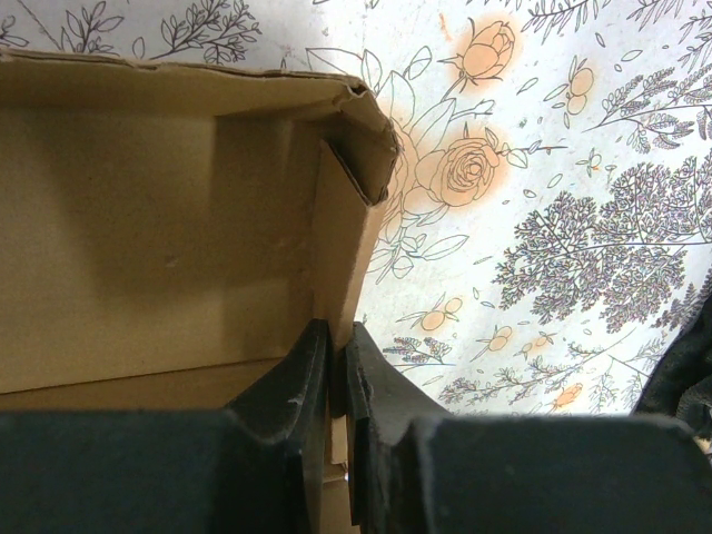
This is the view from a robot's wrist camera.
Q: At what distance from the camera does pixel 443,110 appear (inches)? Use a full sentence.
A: Relative to the camera, pixel 443,110 sits at a depth of 6.2 inches.
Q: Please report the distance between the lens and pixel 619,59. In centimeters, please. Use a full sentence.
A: Relative to the camera, pixel 619,59 sits at a depth of 17.7 centimeters.
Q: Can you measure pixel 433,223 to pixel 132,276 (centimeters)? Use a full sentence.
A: Pixel 433,223 and pixel 132,276 are 10.6 centimeters apart.
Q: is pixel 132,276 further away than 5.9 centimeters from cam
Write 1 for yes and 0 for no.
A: 1
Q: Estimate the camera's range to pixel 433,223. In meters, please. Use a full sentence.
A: Along the camera's viewing axis, pixel 433,223 is 0.182 meters out.
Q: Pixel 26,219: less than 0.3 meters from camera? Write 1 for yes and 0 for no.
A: 1
